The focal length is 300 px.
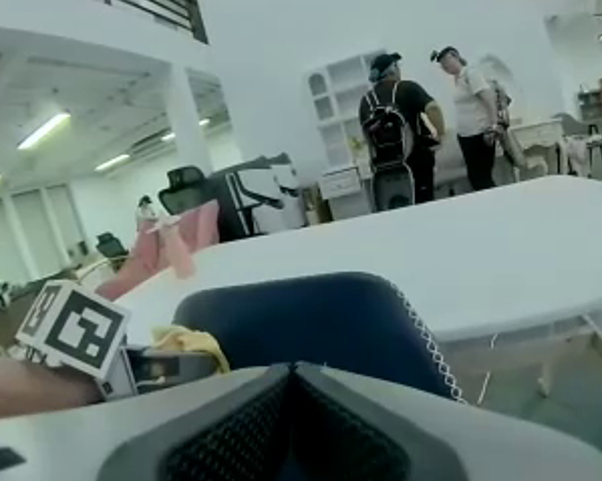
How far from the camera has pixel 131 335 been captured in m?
0.50

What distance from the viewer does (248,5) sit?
309.2cm

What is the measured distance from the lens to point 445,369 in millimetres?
258

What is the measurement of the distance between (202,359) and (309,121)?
10.982 ft

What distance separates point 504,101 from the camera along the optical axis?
2175 millimetres

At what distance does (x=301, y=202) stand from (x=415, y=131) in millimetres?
1576

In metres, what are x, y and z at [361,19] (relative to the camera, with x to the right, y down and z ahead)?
(0.689, -2.467, 2.861)

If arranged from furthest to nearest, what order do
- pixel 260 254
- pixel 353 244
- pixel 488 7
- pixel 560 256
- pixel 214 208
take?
pixel 488 7 > pixel 214 208 > pixel 260 254 > pixel 353 244 > pixel 560 256

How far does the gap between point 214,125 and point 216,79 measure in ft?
6.99

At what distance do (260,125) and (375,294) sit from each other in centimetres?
355.1

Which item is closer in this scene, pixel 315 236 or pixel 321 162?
pixel 315 236

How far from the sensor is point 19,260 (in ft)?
15.06

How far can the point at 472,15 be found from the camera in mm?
2621

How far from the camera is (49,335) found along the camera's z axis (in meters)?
0.21

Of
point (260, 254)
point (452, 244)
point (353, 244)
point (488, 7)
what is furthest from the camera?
point (488, 7)

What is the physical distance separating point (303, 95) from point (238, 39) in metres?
1.15

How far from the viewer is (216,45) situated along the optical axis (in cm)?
335.4

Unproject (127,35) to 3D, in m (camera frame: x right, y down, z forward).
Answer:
(-1.565, -1.814, 2.145)

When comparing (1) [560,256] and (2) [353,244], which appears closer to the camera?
(1) [560,256]

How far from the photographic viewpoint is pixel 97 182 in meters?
5.85

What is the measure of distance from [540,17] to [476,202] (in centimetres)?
388.5

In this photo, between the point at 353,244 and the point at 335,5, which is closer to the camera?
the point at 353,244

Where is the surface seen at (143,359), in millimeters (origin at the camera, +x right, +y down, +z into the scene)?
(-156, 121, 278)
